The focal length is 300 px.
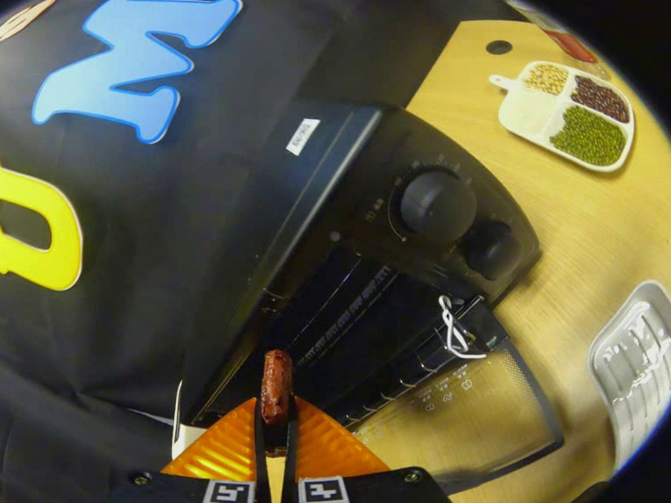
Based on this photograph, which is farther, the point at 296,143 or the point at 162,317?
the point at 162,317

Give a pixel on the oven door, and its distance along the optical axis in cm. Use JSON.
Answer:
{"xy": [466, 411], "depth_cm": 16.9}

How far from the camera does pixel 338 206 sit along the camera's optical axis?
0.399 feet

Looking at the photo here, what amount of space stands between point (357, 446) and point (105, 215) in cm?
51.2

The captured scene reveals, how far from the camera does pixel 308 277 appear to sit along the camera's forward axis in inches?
5.57

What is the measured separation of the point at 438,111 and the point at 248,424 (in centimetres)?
43.9

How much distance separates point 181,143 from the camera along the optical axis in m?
0.354

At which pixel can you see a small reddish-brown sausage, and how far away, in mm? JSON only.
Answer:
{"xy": [276, 385], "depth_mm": 109}

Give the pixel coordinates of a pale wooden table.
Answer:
(577, 222)

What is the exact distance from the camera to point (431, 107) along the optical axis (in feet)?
1.178

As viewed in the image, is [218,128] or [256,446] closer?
[256,446]

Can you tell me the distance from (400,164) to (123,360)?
0.756 meters

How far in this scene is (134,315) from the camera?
486mm

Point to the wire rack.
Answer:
[407,371]

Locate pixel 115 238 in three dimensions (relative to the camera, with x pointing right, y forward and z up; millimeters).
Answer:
(-377, 394, 39)

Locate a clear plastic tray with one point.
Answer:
(640, 361)

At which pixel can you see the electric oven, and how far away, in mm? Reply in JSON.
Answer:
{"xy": [385, 222], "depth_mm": 133}

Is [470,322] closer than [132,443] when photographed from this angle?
Yes

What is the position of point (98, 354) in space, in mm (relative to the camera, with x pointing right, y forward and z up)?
(-577, 486, -283)

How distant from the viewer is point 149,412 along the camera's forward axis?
0.593 metres

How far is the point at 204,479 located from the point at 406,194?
0.460 feet

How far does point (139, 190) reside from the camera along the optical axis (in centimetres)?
36.8

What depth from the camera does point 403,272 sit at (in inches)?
6.26
